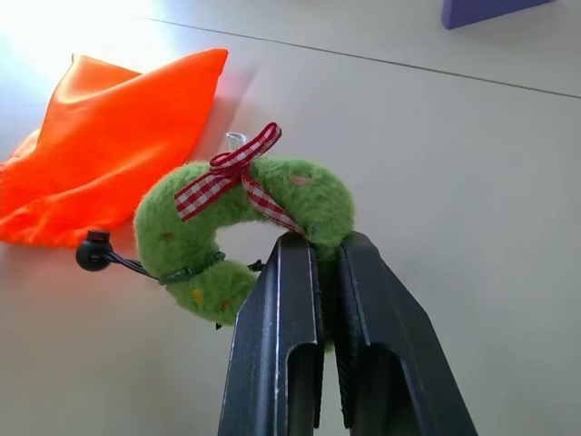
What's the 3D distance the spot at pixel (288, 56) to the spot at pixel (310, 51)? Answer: 2.0 cm.
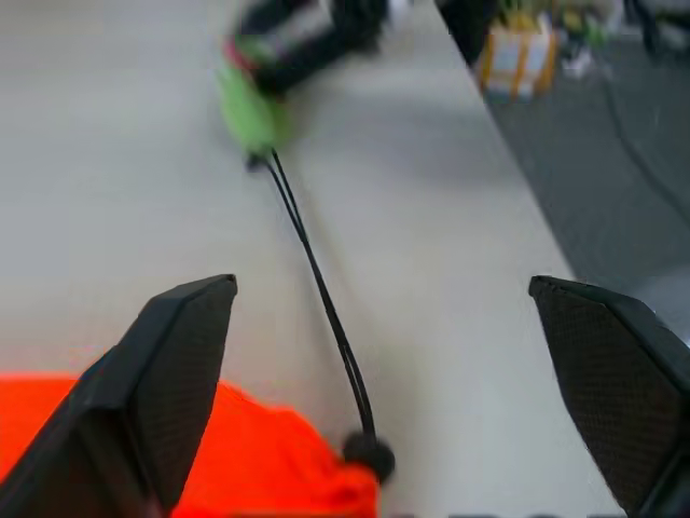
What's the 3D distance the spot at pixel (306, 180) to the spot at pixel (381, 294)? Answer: 8.6 cm.
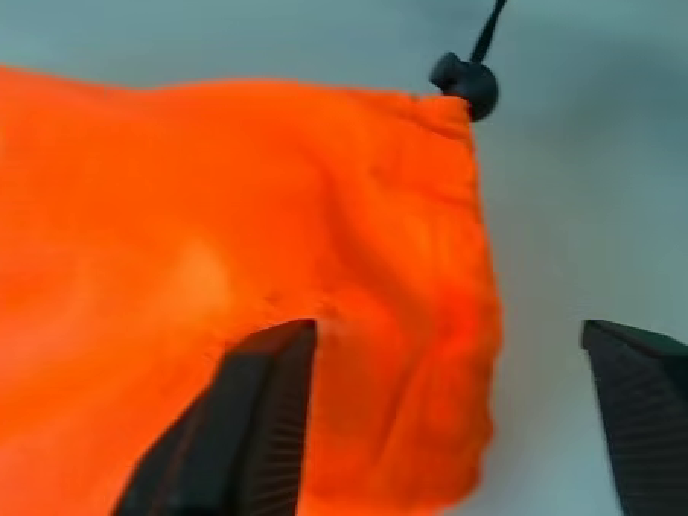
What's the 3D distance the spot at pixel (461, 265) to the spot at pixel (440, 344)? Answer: 2.8 cm.
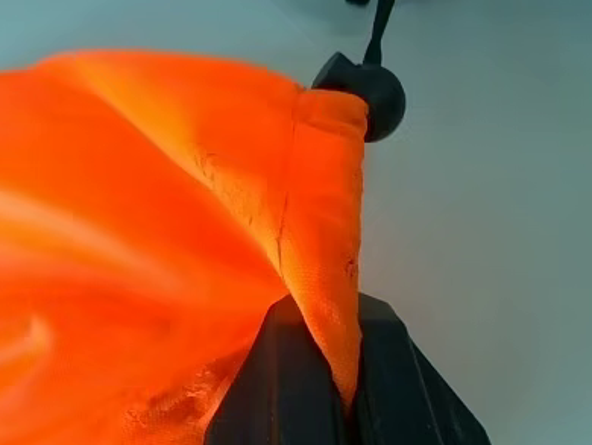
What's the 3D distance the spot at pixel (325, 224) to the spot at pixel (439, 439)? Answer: 3.2 cm.
